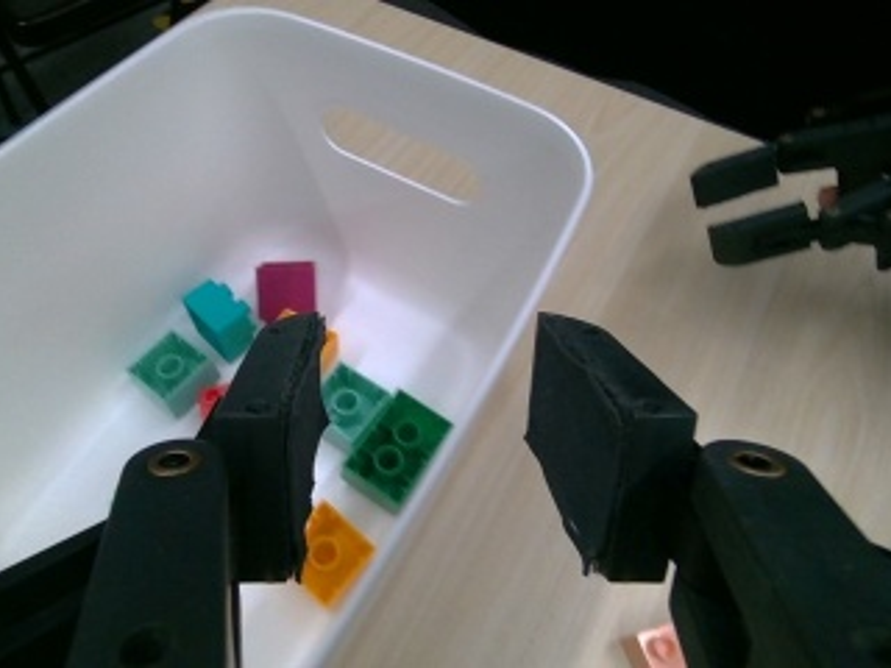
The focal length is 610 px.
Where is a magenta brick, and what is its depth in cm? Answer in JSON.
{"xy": [285, 290], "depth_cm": 32.2}
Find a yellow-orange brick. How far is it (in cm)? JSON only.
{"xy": [335, 552], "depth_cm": 25.7}
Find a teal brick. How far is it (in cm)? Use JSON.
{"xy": [218, 318], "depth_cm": 30.4}
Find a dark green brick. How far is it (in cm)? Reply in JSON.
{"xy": [396, 449], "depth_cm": 27.6}
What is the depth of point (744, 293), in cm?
36.2
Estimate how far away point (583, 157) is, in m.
0.207
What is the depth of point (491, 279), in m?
0.296
